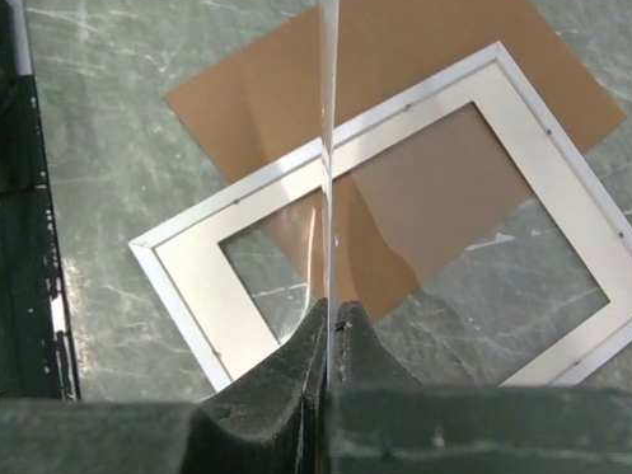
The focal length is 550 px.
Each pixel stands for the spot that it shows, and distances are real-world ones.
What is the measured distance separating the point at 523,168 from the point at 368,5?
0.806 feet

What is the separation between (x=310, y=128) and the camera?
56.6 centimetres

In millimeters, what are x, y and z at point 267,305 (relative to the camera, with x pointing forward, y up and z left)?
(521, -64, 44)

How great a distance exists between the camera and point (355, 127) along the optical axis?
0.560 metres

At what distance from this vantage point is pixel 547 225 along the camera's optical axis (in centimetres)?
56.1

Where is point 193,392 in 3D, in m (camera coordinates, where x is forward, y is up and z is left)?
(0.498, -0.138, 0.107)

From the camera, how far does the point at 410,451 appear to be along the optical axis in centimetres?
3.1

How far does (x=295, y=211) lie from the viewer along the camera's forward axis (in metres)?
0.544

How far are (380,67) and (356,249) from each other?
0.202 m

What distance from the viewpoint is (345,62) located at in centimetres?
58.7

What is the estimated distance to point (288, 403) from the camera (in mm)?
79

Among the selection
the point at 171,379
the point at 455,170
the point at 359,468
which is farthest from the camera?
the point at 455,170

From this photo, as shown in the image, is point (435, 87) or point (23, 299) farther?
point (435, 87)

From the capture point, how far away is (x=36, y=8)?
1.889ft

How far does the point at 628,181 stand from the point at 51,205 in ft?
1.940

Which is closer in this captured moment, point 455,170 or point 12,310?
point 12,310

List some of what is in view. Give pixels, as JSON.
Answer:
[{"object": "sheet", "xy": [331, 134]}]

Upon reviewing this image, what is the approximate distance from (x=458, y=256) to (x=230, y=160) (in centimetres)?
24.5
